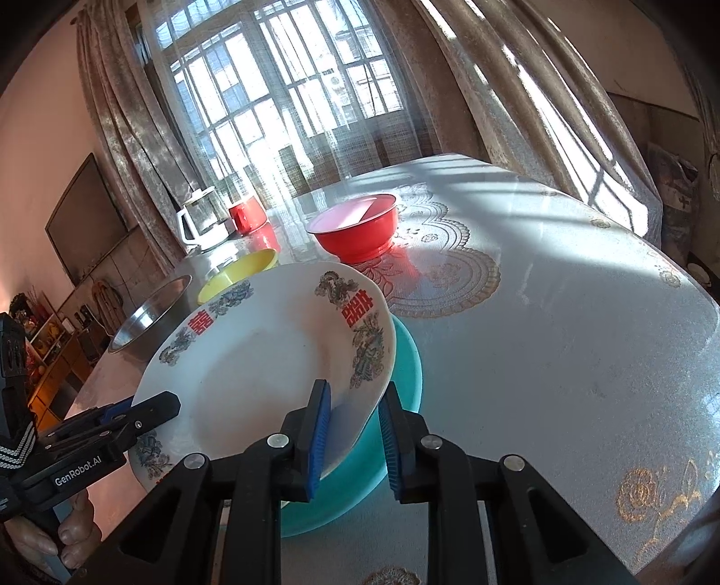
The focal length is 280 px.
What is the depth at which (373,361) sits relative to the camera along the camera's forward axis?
0.12 meters

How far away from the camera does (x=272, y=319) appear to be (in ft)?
0.69

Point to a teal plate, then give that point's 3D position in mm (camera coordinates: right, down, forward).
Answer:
(405, 360), at (32, 28, 166)

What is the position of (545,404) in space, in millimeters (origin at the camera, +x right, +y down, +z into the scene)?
(105, 50, 120)

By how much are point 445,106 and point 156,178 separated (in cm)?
122.3

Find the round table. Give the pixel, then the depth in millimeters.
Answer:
(563,338), 145 millimeters

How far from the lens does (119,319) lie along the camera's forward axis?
148.8 centimetres

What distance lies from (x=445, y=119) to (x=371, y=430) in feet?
3.42

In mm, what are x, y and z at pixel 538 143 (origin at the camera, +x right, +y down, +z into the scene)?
(596, -550, 615)

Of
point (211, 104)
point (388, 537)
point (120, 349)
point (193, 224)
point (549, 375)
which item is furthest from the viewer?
point (211, 104)

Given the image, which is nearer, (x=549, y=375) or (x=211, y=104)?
(x=549, y=375)

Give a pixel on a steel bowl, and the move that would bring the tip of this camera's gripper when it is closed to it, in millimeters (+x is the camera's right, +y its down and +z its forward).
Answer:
(149,315), offset (-348, -35, 247)

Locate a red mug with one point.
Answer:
(245, 216)

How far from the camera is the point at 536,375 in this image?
5.35 inches

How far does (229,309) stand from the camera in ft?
0.73

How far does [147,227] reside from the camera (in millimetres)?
1085

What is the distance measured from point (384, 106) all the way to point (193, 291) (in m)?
1.00

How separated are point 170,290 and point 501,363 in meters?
0.47

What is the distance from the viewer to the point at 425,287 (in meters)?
0.24

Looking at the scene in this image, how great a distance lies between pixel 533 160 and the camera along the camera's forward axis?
25.61 inches

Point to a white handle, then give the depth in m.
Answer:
(184, 226), 0.657 m

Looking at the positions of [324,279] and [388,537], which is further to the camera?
[324,279]

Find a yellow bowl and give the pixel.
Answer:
(239, 275)
